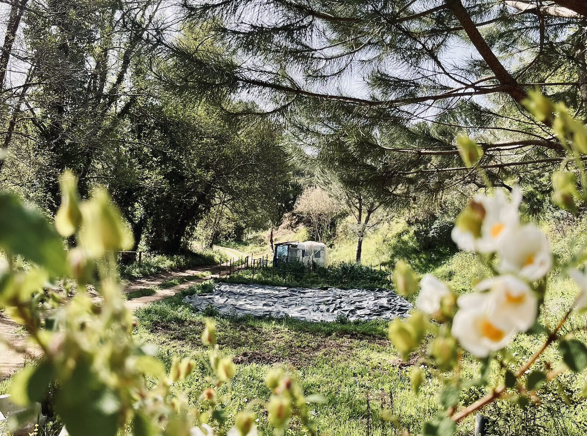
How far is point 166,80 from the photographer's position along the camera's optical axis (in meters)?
2.54

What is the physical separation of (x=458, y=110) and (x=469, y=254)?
8.13m

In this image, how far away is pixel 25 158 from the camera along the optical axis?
578 centimetres

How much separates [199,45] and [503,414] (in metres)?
3.27

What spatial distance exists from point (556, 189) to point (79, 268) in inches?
17.1

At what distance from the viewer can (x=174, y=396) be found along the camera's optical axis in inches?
132

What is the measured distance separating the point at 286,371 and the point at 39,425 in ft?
7.34

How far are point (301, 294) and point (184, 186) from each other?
21.5 feet

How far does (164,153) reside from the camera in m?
11.8

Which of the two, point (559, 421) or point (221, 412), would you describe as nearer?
point (221, 412)

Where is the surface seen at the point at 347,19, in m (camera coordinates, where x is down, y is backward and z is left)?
(-1.36, -2.46, -0.37)

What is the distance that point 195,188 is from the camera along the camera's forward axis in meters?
12.5

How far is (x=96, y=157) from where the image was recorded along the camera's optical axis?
7.73 m

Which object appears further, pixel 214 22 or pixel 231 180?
pixel 231 180

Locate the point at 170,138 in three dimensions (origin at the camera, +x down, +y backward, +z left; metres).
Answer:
(-2.56, -11.52, 3.93)

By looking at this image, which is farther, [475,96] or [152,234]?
[152,234]

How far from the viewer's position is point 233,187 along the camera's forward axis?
12477mm

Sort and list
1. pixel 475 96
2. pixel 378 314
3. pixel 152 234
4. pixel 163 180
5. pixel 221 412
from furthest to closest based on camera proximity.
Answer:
pixel 152 234 → pixel 163 180 → pixel 378 314 → pixel 475 96 → pixel 221 412

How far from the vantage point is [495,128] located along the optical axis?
2729mm

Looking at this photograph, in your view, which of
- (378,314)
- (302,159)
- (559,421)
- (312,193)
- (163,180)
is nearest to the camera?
(559,421)

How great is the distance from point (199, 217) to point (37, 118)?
984cm

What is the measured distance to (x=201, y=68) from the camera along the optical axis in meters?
2.46

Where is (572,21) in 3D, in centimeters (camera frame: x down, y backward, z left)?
(-154, -281, -219)
